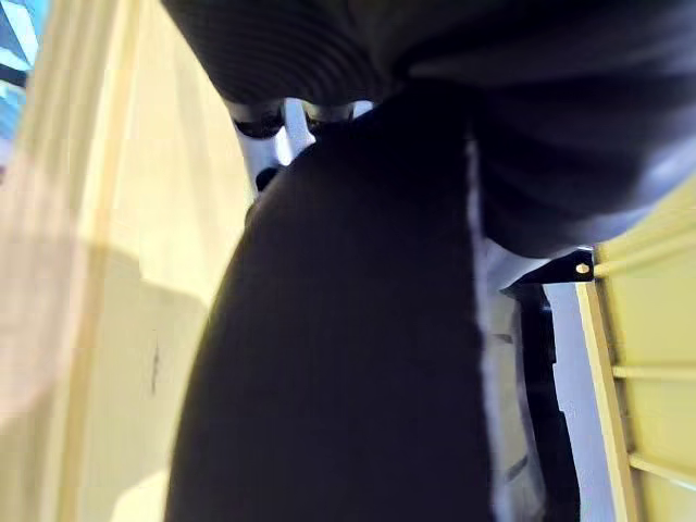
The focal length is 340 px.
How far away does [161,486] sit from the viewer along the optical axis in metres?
0.182

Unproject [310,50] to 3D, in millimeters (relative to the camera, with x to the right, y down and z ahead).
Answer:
(-8, -42, 62)

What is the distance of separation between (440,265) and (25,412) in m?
0.154

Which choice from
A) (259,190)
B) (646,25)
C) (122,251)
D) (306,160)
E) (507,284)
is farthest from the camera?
(122,251)

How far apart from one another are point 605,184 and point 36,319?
181mm

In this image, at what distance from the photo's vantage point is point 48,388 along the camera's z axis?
12.1 centimetres

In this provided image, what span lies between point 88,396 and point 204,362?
11.4 centimetres

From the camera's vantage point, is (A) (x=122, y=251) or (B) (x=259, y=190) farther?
(A) (x=122, y=251)

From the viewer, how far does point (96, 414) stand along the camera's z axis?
0.135 metres

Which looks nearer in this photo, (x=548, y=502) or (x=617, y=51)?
(x=617, y=51)

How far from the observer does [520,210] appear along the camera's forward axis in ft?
0.222

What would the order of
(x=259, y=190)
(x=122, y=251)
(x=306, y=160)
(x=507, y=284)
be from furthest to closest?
(x=122, y=251) → (x=259, y=190) → (x=507, y=284) → (x=306, y=160)

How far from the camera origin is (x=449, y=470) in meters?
0.041

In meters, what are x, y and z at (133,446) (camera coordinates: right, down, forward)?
(-0.106, 0.081, 0.159)

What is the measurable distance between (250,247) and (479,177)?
4.3 centimetres

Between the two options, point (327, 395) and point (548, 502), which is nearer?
point (327, 395)

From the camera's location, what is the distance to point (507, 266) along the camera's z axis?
0.080 m

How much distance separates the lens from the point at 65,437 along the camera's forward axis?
0.121 meters

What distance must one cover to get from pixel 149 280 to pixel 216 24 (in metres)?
0.149

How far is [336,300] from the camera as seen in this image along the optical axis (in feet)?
0.170

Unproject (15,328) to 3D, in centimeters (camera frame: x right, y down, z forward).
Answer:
(-12.6, 1.9, 12.2)

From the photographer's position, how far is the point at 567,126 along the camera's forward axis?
5.4cm

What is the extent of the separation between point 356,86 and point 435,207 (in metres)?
0.035
